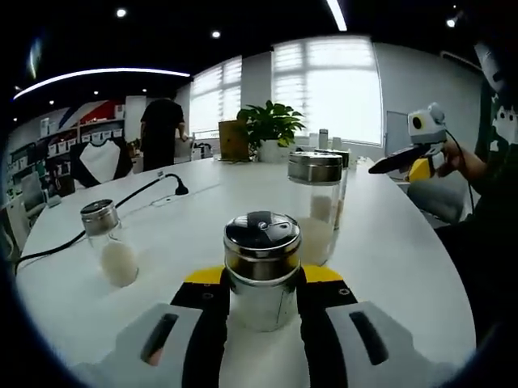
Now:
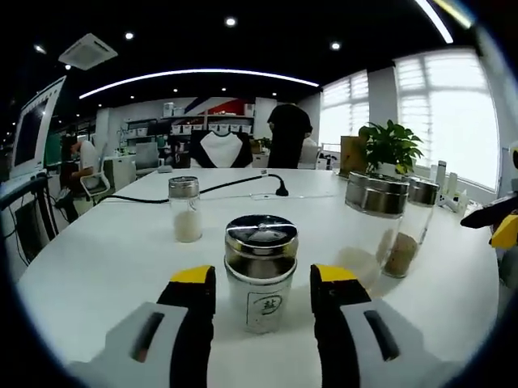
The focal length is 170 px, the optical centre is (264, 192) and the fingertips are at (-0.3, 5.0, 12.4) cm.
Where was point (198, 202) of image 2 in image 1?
[120, 230]
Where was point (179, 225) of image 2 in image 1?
[109, 264]
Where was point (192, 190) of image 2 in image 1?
[111, 217]
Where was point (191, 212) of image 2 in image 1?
[117, 245]
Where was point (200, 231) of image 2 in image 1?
[135, 265]
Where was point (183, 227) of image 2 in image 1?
[116, 266]
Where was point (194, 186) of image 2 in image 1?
[112, 211]
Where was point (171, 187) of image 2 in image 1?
[87, 222]
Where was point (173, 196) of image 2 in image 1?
[92, 233]
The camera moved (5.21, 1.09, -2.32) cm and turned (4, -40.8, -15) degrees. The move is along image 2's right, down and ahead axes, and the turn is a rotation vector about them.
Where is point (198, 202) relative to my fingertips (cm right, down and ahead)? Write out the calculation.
In image 1: (120, 230)
Lens distortion: too large to triangulate
Estimated depth ≈ 22.2 cm
Right of the camera ≈ -9.1 cm
Down from the camera ≈ 1.4 cm
From the fingertips = (right, down, depth) - fingertips = (-9.1, 1.4, 22.2) - (-0.3, 5.0, 12.4) = (-8.8, -3.6, 9.8) cm
Between the fingers? no
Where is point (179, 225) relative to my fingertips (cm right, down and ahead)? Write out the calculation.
In image 1: (109, 264)
Lens distortion: too large to triangulate
Estimated depth ≈ 21.1 cm
Right of the camera ≈ -11.8 cm
Down from the camera ≈ 4.6 cm
From the fingertips = (right, down, depth) - fingertips = (-11.8, 4.6, 21.1) - (-0.3, 5.0, 12.4) = (-11.5, -0.4, 8.7) cm
Between the fingers? no
